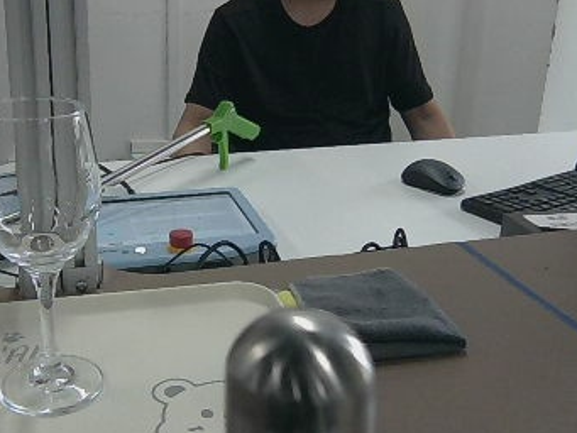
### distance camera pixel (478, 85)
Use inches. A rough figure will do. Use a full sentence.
Pixel (478, 85) appears at a camera distance of 101 in.

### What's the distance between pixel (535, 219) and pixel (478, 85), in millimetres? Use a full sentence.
The Euclidean distance from pixel (535, 219) to pixel (478, 85) measures 1648 mm.

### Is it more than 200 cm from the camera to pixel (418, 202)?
No.

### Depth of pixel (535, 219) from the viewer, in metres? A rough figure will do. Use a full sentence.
The z-distance from the camera to pixel (535, 219) is 1.00 m.

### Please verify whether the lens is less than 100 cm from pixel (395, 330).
Yes.

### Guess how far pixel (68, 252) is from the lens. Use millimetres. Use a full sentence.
From the viewpoint of this photo, pixel (68, 252) is 479 mm away.

